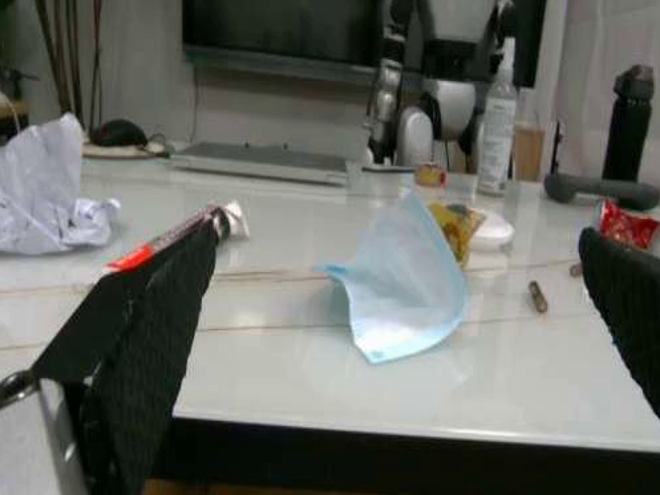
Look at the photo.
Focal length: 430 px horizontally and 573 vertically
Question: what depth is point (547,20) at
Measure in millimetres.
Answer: Around 2325 millimetres.

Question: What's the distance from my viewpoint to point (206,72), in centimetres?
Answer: Around 254.0 centimetres.

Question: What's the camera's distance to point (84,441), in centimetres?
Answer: Depth: 7.6 centimetres.

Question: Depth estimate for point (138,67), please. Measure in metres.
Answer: Its depth is about 2.537 metres.

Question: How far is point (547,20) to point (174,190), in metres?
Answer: Approximately 2.404 metres.

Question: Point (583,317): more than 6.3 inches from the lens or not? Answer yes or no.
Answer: yes

